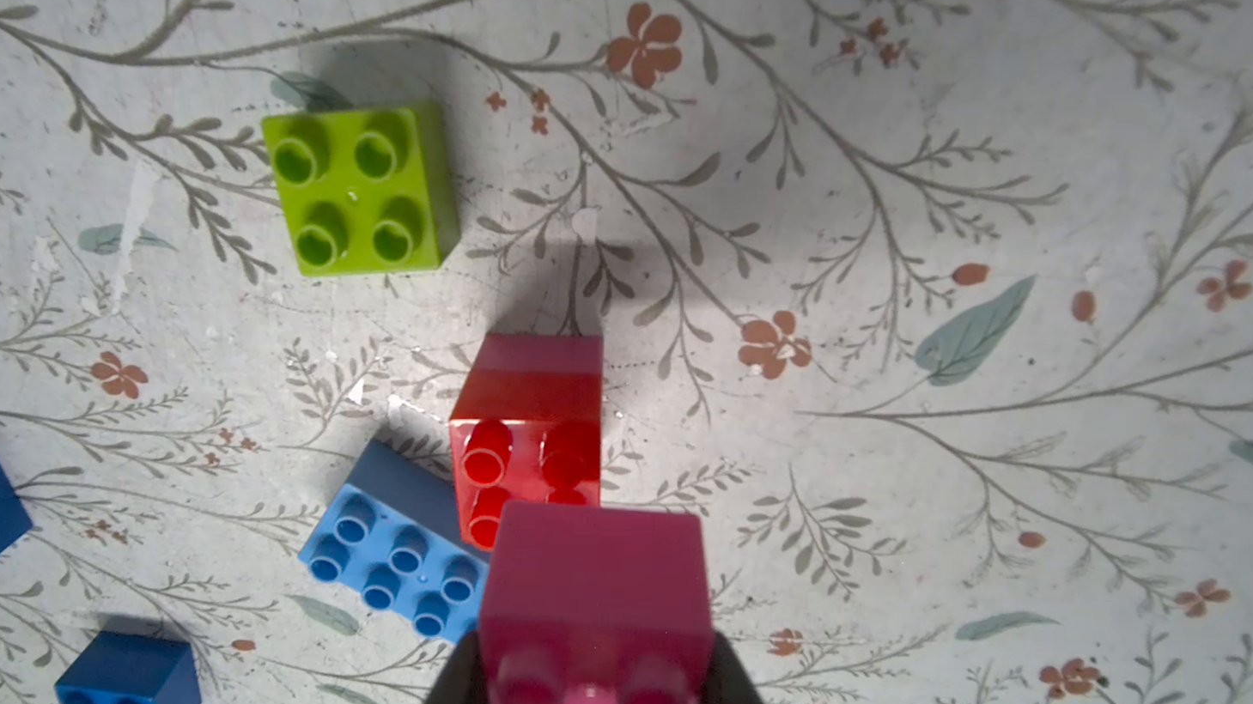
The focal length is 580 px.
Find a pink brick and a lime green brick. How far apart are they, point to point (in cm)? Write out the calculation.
Pink brick: pixel (599, 633), depth ≈ 7.7 cm
Lime green brick: pixel (363, 179), depth ≈ 11.9 cm
Difference in the image plane ≈ 8.3 cm
Depth difference = 11.9 - 7.7 = 4.2 cm
Straight-line distance = √(difference in the image plane² + depth difference²) = √(8.3² + 4.2²) = 9.3 cm
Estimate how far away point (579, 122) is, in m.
0.132
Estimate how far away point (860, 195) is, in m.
0.137
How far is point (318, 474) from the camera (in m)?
0.173
